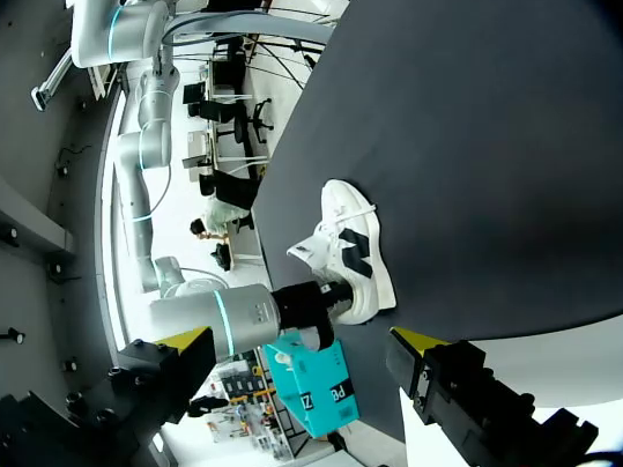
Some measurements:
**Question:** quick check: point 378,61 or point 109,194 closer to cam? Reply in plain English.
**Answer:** That would be point 378,61.

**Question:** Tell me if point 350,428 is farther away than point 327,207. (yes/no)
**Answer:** Yes

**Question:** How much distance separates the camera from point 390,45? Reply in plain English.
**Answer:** Its depth is about 319 millimeters.

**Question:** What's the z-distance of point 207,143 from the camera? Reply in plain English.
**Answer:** The camera is 3730 millimeters from point 207,143.

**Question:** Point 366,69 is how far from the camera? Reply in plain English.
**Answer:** It's about 386 millimeters away.

